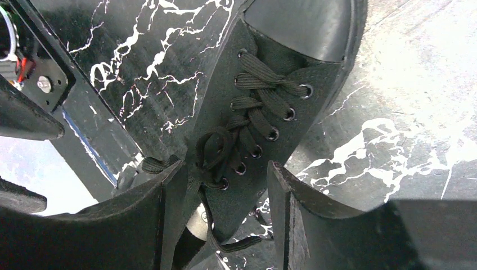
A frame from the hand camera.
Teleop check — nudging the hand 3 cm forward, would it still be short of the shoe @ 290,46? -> Yes
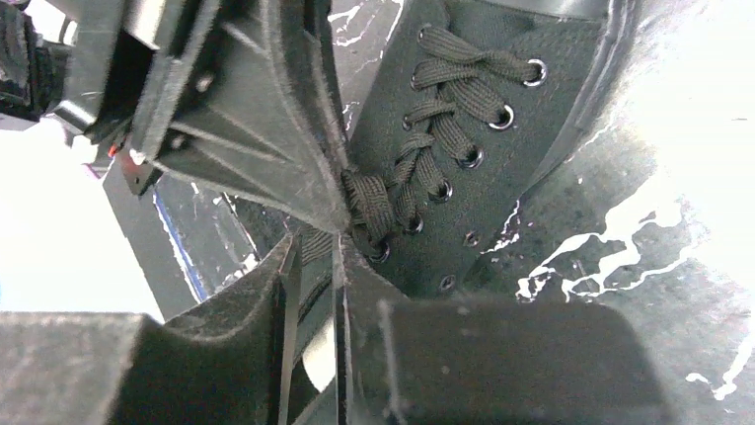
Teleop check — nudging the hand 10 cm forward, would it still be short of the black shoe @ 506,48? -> No
